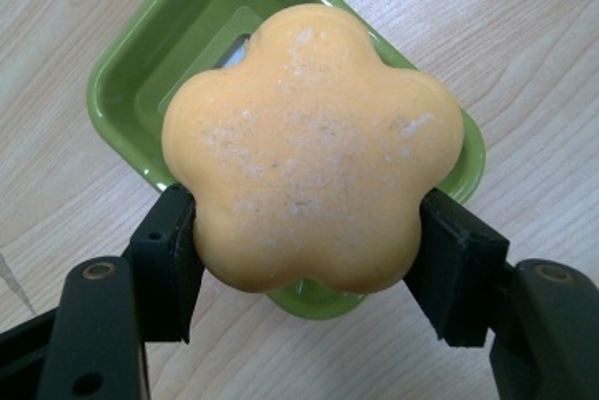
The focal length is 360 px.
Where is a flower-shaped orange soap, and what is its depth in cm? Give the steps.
Location: (313, 135)
Edges: (218, 278), (382, 63)
Size in the image = √((382 - 218)² + (278 - 63)²) = 270 px
Actual size ≈ 5.6 cm
Distance = focal length · actual size / size in the image = 360 · 5.6 / 270 = 7.5 cm
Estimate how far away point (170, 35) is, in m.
0.132
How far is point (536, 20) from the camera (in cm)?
14.1
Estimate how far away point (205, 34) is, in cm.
14.2
